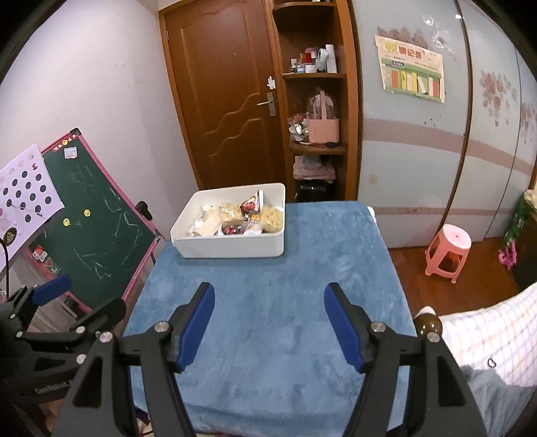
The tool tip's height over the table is 282 mm.
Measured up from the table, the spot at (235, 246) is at 50 mm.
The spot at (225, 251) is 35 mm above the table.
